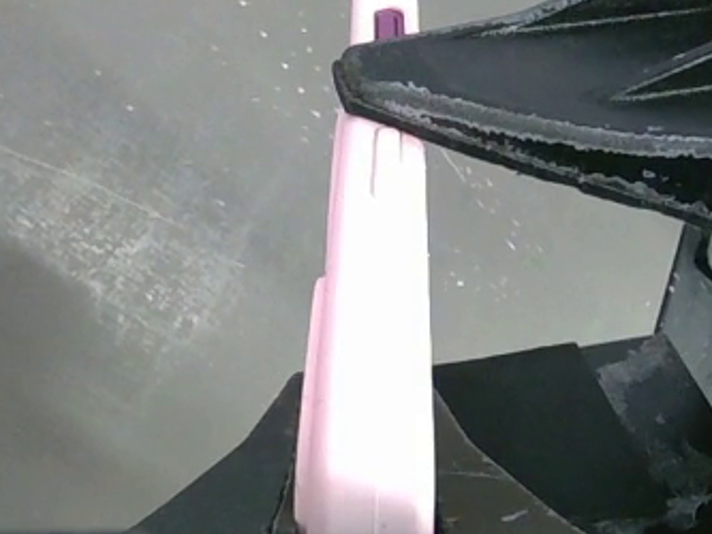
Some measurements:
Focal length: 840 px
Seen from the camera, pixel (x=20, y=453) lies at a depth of 0.26 m.
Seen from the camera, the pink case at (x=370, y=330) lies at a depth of 0.09 m.
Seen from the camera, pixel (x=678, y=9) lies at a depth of 0.13 m.
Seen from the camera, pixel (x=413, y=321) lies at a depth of 0.09 m.
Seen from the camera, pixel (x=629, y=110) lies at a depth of 0.11 m.
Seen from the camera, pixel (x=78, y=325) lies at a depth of 0.28 m.
